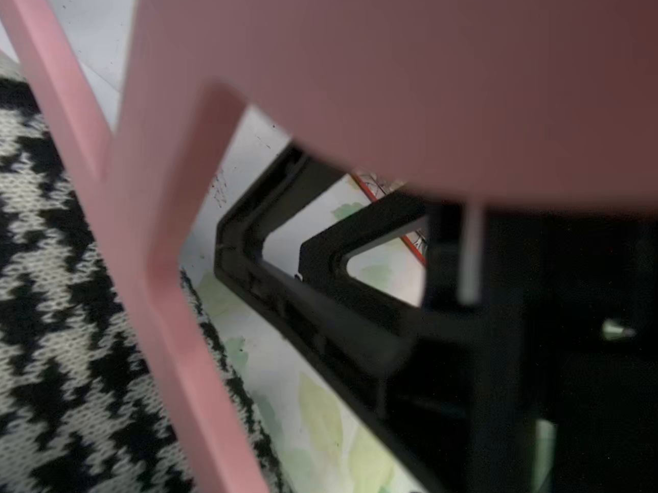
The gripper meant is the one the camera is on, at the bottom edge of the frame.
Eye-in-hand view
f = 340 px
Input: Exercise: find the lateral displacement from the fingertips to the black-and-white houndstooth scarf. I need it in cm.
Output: 8.5 centimeters left
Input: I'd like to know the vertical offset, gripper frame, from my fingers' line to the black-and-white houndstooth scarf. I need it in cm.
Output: 0.3 centimeters up
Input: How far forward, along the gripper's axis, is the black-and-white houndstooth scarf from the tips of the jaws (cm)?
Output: around 0.5 centimeters
